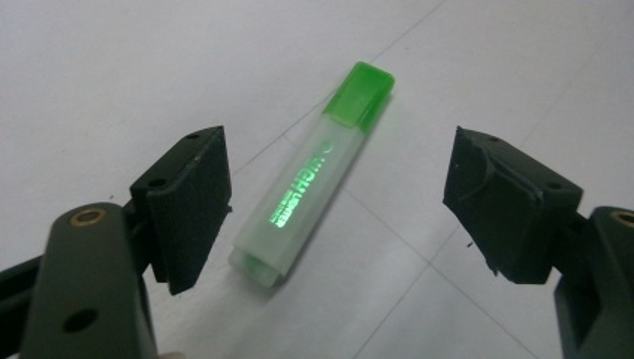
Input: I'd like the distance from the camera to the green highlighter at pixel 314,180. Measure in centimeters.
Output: Around 14.0 centimeters.
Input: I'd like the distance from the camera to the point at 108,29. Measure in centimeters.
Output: Around 19.2 centimeters.
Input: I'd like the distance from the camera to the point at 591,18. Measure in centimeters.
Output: Around 20.9 centimeters.
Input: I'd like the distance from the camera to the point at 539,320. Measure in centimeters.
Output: Around 13.2 centimeters.
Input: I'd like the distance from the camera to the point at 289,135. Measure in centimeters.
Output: Around 16.6 centimeters.
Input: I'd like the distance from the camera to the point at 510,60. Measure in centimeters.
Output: Around 19.1 centimeters.
